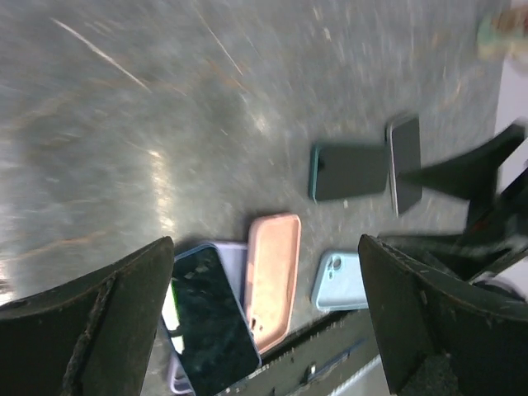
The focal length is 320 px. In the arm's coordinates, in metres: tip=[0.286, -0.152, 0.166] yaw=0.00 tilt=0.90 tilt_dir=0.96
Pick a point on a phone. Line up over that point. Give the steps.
Phone: at (404, 128)
Where the gripper would land: (158, 194)
Gap right in the picture: about 0.349 m
Gap up in the picture: about 0.062 m
Picture right, in the arm's axes = (cos(yaw), sin(yaw)) = (cos(0.00), sin(0.00)) = (1.000, 0.000)
Picture up, in the arm's axes = (-sin(yaw), cos(yaw)) = (0.000, 1.000)
Move = gap right * picture right + gap up * picture up = 0.349 * (1.000, 0.000) + 0.062 * (0.000, 1.000) = (0.349, 0.062) m
Goal = tip + move = (0.286, -0.152) + (0.349, 0.062) = (0.635, -0.090) m
Length of the move = sqrt(0.349^2 + 0.062^2) = 0.354 m
Lined up to begin with (within 0.02 m)? 0.354 >= 0.02, so no
